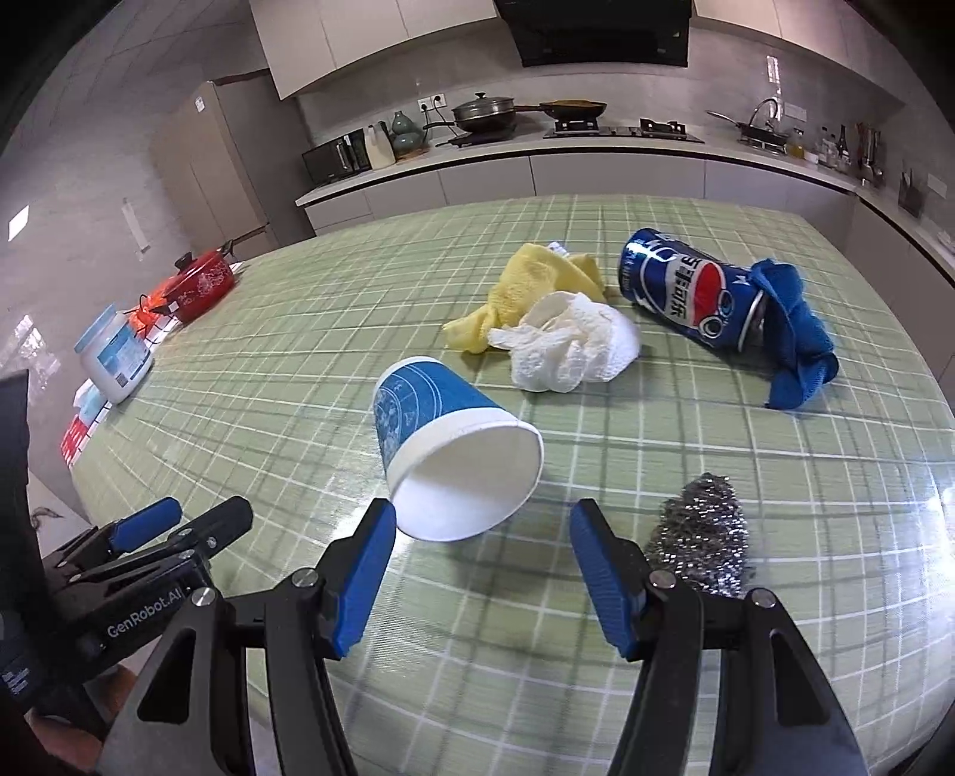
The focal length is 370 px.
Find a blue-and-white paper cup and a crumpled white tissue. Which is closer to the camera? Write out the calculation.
Blue-and-white paper cup: at (442, 442), depth ≈ 12.6 cm
Crumpled white tissue: at (567, 350), depth ≈ 20.6 cm
Depths: 12.6 < 20.6
Closer: blue-and-white paper cup
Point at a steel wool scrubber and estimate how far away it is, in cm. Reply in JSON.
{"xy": [705, 544], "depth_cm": 11.2}
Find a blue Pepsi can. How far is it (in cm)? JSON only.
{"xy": [687, 293], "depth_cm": 20.3}
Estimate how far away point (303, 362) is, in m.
0.320
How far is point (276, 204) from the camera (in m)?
1.601
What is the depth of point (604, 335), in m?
0.197
